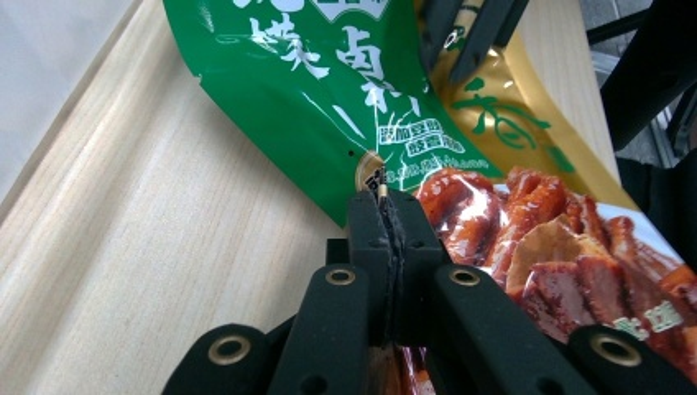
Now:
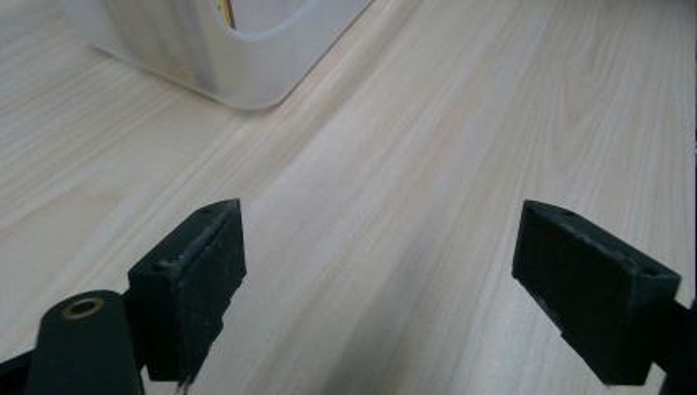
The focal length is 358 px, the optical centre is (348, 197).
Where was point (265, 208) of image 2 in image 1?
out of view
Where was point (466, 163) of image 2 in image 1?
hidden
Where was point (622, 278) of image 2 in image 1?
on the gripper
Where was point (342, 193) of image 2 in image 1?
out of view
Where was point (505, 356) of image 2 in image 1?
out of view
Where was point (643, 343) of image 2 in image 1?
on the gripper
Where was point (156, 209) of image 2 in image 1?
out of view
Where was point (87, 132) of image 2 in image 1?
out of view
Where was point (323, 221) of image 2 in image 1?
out of view
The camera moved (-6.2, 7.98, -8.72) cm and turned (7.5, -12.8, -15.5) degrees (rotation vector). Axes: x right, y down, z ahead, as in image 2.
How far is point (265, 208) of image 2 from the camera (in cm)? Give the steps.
In image 1: out of view, so can't triangulate
Estimated depth ≈ 16.1 cm
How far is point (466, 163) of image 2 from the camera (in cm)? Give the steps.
In image 1: hidden, so can't triangulate
Estimated depth ≈ 18.6 cm
